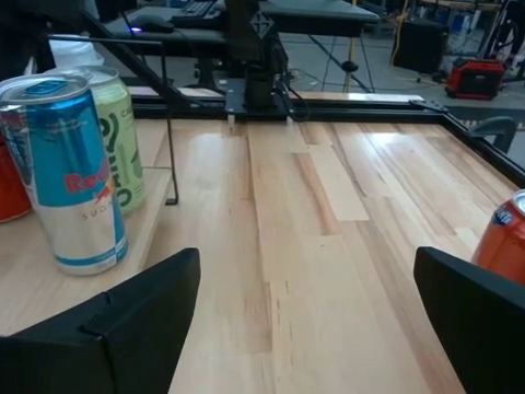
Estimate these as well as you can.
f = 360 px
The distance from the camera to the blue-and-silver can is 0.21 metres.
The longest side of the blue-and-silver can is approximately 0.14 metres.
